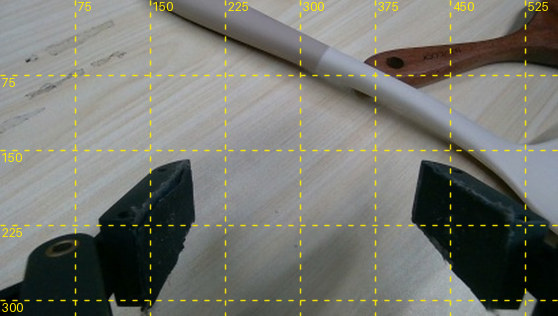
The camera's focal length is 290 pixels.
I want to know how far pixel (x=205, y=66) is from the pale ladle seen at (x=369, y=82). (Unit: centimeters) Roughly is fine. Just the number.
9

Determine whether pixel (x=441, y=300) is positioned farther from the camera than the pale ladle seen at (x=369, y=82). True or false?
False

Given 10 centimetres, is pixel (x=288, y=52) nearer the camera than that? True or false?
False

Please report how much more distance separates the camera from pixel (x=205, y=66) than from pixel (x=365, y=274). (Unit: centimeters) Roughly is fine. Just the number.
4

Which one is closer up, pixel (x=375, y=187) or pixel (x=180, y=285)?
pixel (x=180, y=285)

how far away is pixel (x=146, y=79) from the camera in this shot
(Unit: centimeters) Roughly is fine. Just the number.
15

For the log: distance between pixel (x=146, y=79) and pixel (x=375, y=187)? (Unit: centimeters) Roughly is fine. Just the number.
13

